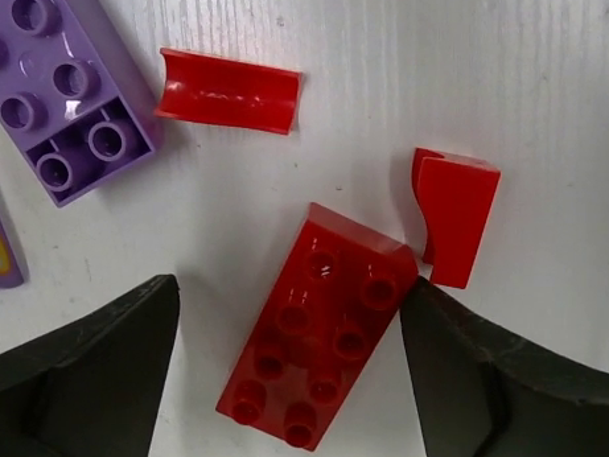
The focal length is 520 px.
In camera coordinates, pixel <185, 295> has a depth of 15.7 centimetres.
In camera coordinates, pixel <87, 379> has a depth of 9.0 centimetres.
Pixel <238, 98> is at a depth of 12.9 centimetres.
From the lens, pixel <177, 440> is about 17.5 centimetres away.
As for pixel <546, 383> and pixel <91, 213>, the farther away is pixel <91, 213>.
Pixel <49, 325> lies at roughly 16.4 centimetres from the camera.
